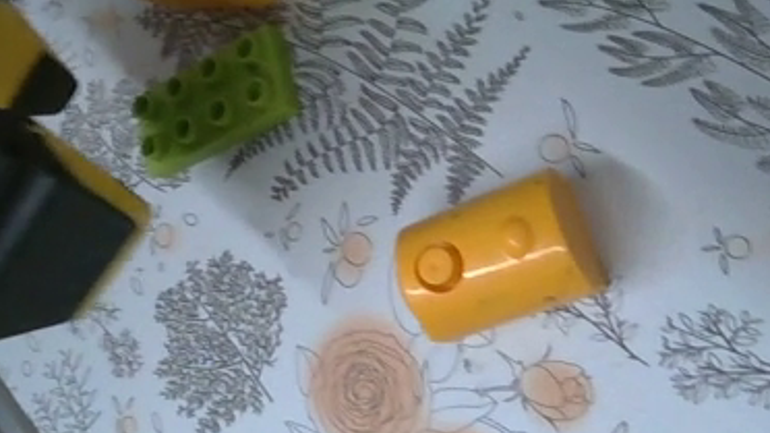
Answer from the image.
State which way the green brick at pixel (239, 92) must move sideways for it to be horizontally centred in the photo. Answer: right
Toward which side of the frame must the chunky yellow lego at pixel (506, 257) be moved to get to the green brick at pixel (239, 92)? Say left or right. Answer: left
Can you tell me if the green brick at pixel (239, 92) is narrow enough for a gripper that opens to 3 in? Answer yes or no. Answer: yes
Suppose the fingers open to 0.5 in. Is the chunky yellow lego at pixel (506, 257) narrow enough to slip between them? Answer yes or no. Answer: no
